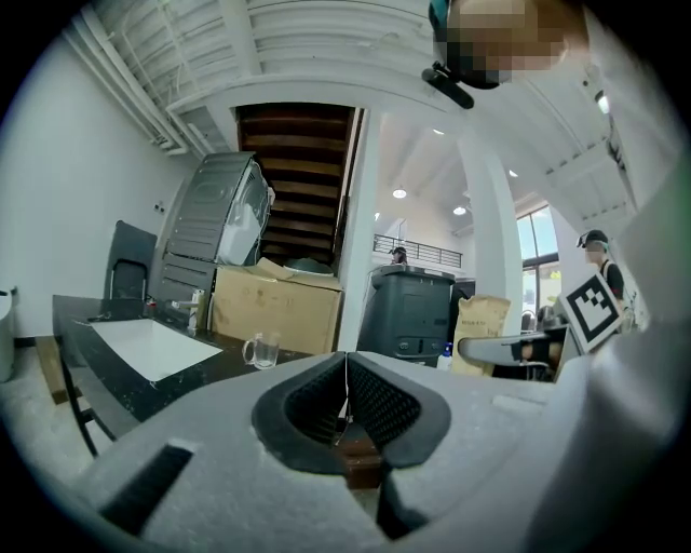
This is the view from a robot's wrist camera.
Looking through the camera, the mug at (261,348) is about 16 inches away.
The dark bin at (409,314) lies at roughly 37 inches from the camera.
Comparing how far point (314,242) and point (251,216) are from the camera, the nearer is point (251,216).
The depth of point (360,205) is 36 inches.
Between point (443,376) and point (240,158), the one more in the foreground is point (443,376).
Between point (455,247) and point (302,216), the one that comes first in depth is point (302,216).
